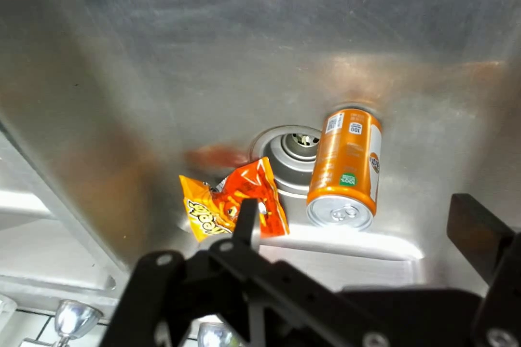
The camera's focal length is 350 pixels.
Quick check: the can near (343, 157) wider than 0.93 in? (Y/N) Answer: Y.
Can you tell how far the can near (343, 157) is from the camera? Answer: About 29.0 cm.
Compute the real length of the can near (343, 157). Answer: About 10.9 cm.
